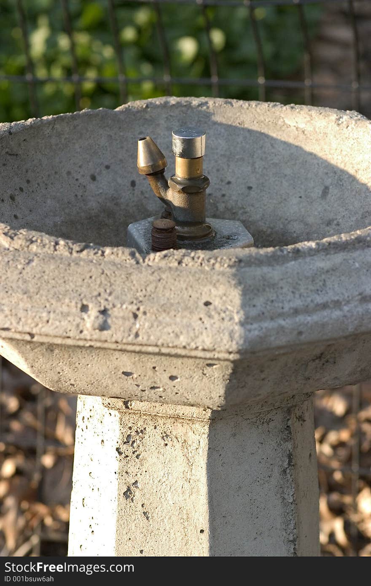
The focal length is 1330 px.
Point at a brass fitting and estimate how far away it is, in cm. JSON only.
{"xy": [180, 183], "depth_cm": 124.4}
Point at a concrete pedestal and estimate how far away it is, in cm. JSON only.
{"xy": [193, 481], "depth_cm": 121.7}
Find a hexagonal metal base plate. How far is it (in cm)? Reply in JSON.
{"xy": [214, 243], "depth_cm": 127.0}
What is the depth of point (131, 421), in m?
1.23
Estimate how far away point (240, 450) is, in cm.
122.3
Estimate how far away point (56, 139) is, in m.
1.33
